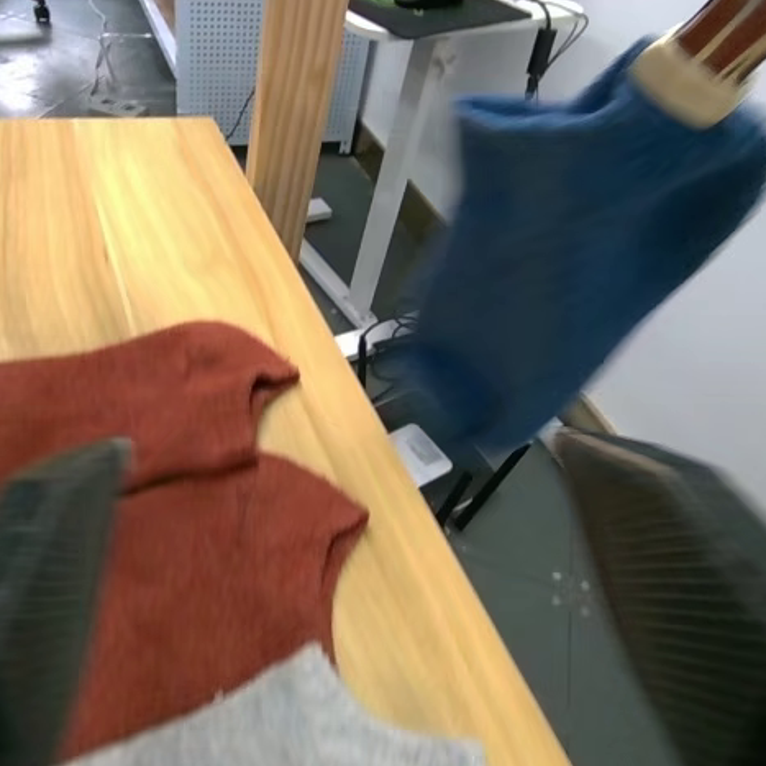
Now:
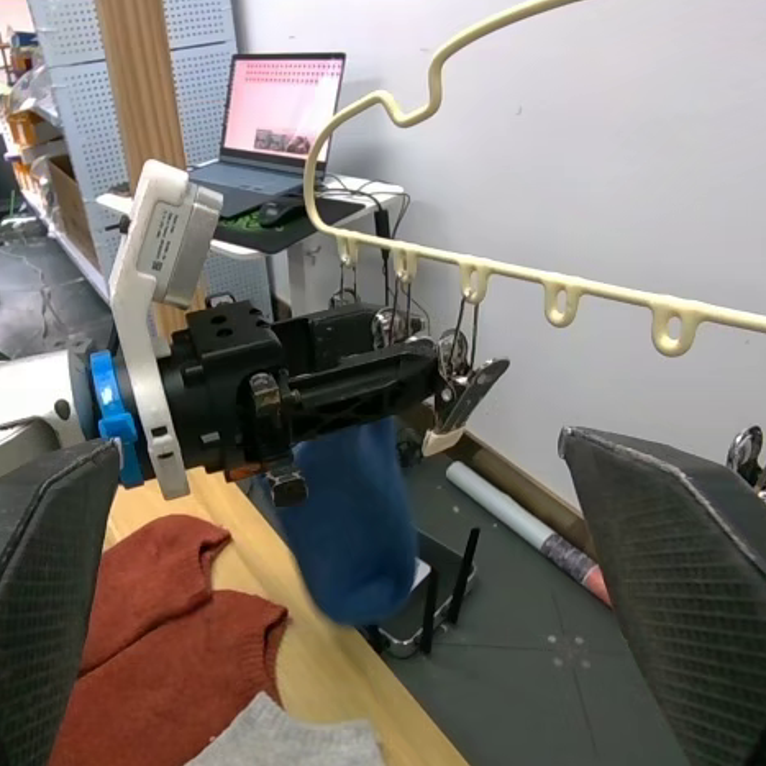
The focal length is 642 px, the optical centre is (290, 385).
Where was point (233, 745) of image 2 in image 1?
[251, 718]
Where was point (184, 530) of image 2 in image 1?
[233, 348]
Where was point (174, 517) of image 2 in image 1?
[220, 327]
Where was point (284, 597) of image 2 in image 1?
[361, 486]
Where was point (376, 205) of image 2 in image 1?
[545, 20]
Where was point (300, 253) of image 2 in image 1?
[427, 59]
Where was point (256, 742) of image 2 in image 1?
[291, 726]
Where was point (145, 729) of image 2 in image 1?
[112, 646]
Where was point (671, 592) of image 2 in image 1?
on the gripper
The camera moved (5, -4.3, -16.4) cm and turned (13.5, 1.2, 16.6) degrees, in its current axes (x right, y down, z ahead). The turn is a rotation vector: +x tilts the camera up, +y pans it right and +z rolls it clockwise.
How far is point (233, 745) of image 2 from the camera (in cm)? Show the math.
Same point in image 1: (251, 718)
Lens distortion: small
Corrected for the turn = (251, 718) rotated by (-13.5, -1.2, -16.6) degrees = (368, 938)
Shift in y = 938 - 745 = 193 px
Pixels from centre = 938 - 385 = 553 px
Depth = (focal length * move down - pixels from centre * move ahead) / shift = (642 * (-4.3) - 553 * (-16.4)) / 193 = (-2760.6 - (-9069.2)) / 193 = 6308.6 / 193 = 32.7 cm
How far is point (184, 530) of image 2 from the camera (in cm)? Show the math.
Same point in image 1: (233, 348)
Lens distortion: small
Corrected for the turn = (233, 348) rotated by (-13.5, -1.2, -16.6) degrees = (232, 519)
Shift in x = 232 - 184 = 48 px
Pixels from centre = 232 - 290 = -58 px
Depth = (focal length * move right - pixels from centre * move ahead) / shift = (642 * 5 - (-58) * (-16.4)) / 48 = (3210 - 951.2) / 48 = 2258.8 / 48 = 47.1 cm
